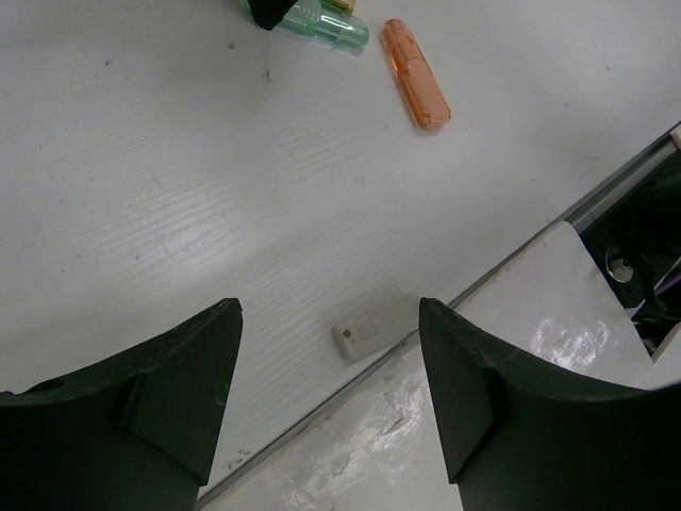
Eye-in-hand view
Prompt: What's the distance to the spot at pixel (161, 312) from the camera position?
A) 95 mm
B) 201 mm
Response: B

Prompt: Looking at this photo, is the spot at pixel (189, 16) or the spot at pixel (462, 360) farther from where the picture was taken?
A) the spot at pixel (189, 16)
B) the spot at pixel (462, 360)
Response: A

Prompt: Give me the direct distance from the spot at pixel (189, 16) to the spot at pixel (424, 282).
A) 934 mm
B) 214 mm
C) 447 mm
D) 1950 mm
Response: B

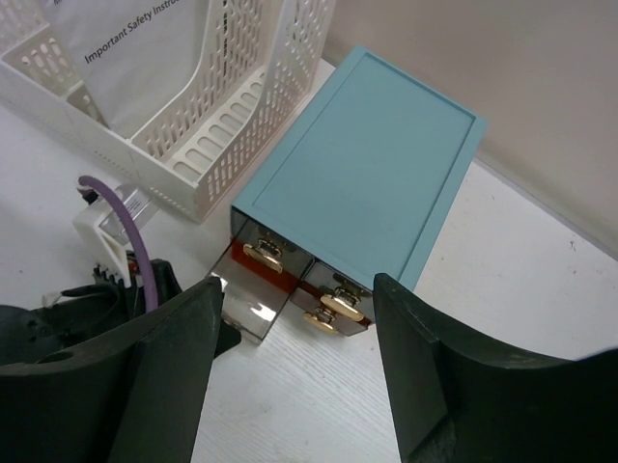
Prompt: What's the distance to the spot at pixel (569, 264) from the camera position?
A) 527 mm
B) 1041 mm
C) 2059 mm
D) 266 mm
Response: A

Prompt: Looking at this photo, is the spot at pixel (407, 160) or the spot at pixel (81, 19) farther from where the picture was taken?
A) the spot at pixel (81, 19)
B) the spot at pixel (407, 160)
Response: B

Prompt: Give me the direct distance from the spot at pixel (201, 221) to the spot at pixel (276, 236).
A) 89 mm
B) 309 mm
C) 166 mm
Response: C

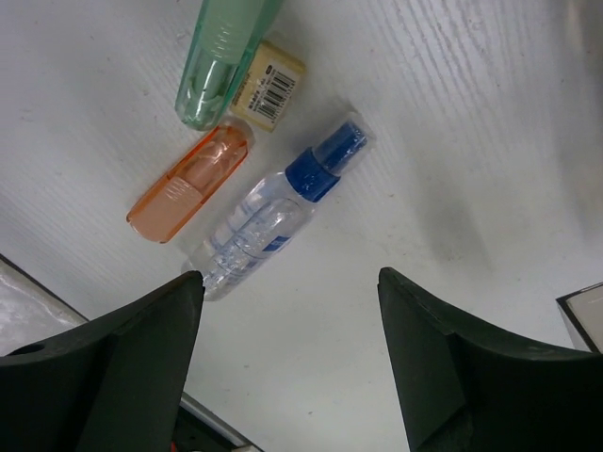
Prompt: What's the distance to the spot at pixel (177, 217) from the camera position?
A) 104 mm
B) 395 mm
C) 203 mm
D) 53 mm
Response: C

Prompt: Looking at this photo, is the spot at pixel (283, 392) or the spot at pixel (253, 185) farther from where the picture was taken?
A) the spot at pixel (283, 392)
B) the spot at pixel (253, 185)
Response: A

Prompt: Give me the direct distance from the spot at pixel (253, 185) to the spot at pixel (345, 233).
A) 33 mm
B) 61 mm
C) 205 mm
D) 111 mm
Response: B

